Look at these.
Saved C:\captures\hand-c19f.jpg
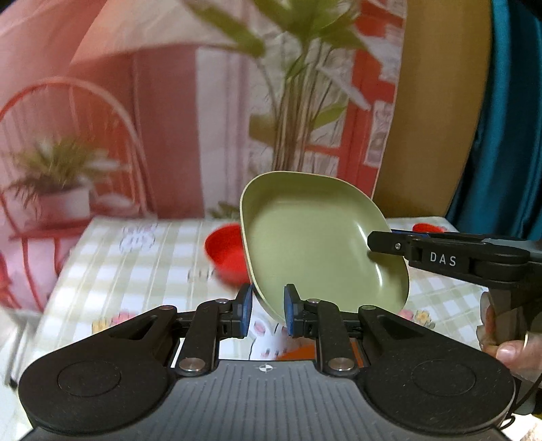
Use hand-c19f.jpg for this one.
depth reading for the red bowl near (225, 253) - 38.9 centimeters.
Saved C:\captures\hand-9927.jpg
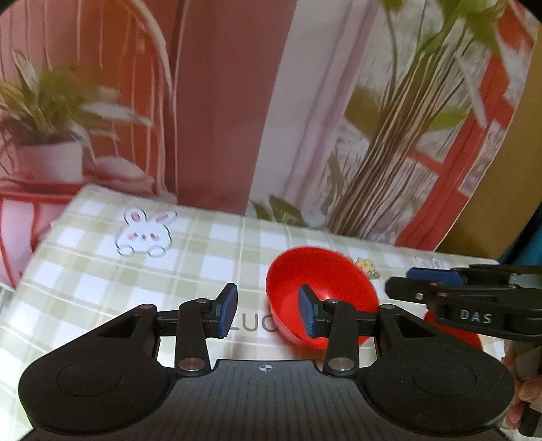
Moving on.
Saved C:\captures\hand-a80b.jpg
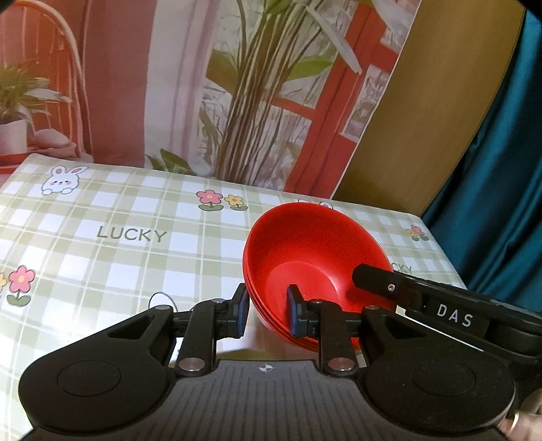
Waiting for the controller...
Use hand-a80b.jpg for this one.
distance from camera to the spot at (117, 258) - 25.3 centimeters.
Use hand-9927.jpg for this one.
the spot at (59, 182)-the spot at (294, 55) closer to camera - The spot at (294, 55).
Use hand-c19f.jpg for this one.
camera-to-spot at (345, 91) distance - 40.2 centimeters.
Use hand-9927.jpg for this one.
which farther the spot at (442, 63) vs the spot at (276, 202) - The spot at (276, 202).
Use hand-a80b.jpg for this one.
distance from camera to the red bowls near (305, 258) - 21.3 centimeters.
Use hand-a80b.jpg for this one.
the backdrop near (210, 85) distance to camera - 33.0 centimeters.
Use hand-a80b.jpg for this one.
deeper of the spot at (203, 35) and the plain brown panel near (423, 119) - The plain brown panel near (423, 119).
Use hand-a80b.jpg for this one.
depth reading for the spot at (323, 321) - 8.7 centimeters.
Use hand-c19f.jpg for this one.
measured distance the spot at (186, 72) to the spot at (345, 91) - 28.5 centimeters.
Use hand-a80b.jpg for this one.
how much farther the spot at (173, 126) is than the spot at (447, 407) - 33.8 centimeters.
